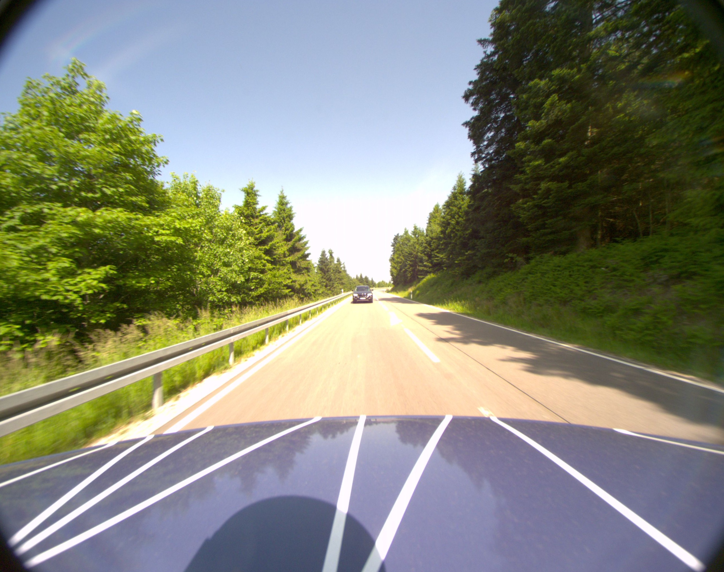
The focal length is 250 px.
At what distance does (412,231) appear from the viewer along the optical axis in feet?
186

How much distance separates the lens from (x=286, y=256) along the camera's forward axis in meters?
29.0

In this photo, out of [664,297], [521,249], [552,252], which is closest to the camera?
[664,297]

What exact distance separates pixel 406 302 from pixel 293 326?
16574 millimetres

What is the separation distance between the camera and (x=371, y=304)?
76.0ft

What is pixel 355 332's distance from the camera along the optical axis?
31.0ft

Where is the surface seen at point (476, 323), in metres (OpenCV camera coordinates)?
(4.93, 1.49, 11.10)

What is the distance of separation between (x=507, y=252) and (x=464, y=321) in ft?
29.4

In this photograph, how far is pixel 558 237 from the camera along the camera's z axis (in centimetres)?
1276

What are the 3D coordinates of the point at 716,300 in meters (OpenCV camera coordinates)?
(8.28, 0.28, 5.96)

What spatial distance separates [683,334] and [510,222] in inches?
559

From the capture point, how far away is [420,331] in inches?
359

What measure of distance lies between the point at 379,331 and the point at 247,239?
46.1 ft

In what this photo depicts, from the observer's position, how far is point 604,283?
30.0ft

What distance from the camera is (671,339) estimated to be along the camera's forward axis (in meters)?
6.10

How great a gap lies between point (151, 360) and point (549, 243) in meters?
16.8

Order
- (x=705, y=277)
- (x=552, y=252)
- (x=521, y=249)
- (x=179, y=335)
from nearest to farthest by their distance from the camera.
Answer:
(x=179, y=335)
(x=705, y=277)
(x=552, y=252)
(x=521, y=249)

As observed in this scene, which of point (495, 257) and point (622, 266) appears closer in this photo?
point (622, 266)

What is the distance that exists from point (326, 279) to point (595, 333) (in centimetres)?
5981

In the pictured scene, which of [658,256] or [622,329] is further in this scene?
[658,256]

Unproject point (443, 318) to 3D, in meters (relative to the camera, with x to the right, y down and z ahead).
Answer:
(3.94, 1.48, 12.53)

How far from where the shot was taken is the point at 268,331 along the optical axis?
7.46m

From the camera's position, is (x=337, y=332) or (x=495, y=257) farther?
(x=495, y=257)
